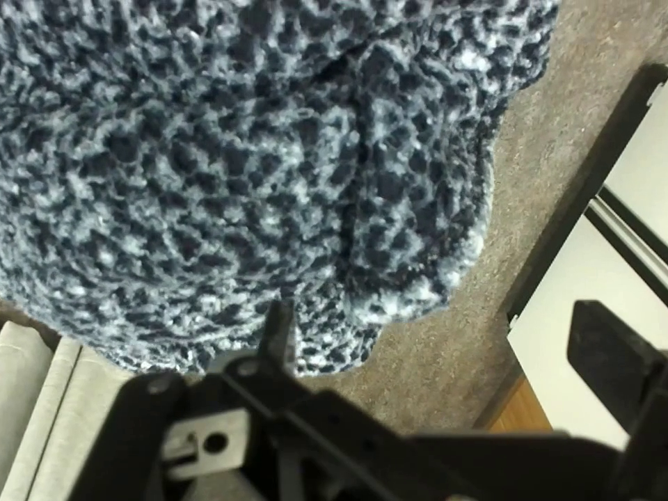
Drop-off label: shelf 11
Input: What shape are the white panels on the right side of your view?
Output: They are flat with straight edges, and look rectangular.
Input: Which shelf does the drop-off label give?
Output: Shelf 11
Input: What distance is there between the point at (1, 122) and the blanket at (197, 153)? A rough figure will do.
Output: 3 inches
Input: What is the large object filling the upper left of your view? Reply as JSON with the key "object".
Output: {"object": "fuzzy blanket"}
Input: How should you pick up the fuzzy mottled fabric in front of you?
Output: Pinch a raised fold firmly and lift slowly so the soft fabric doesn't slip or snag.
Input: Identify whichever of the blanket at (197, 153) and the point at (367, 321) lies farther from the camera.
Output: the point at (367, 321)
